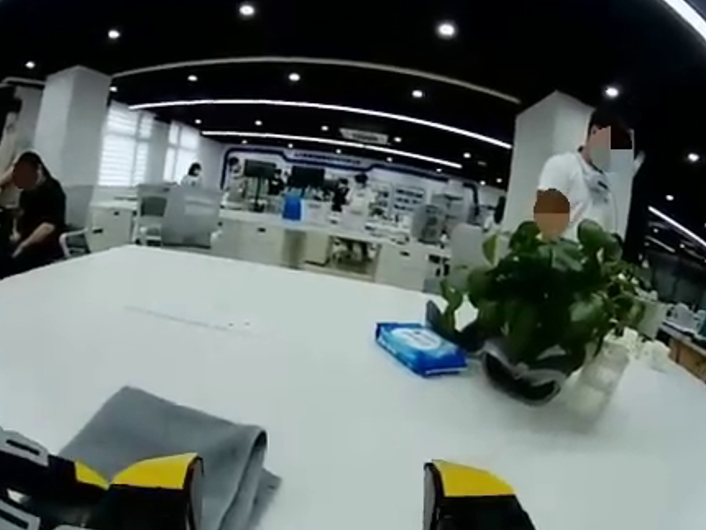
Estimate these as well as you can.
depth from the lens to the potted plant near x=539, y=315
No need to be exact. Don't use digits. Four hundred seventy millimetres
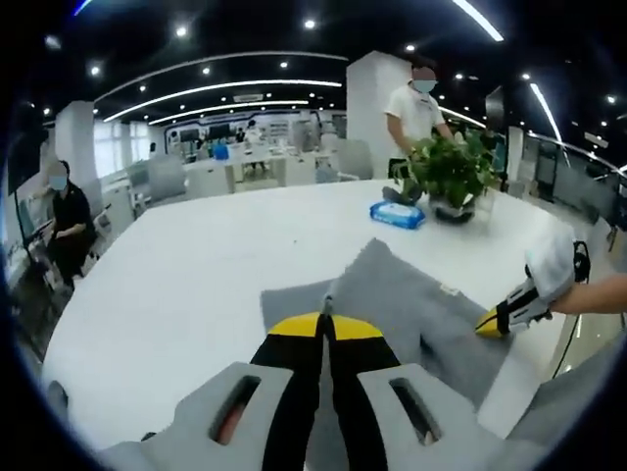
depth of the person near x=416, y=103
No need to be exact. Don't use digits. One thousand three hundred fifty-five millimetres
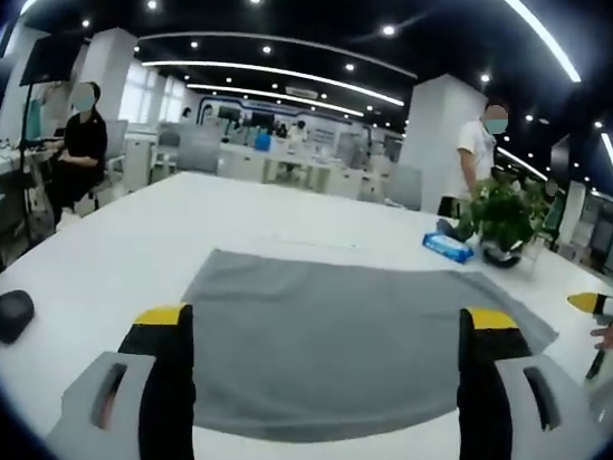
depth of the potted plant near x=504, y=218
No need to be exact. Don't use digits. Five hundred fifty-seven millimetres
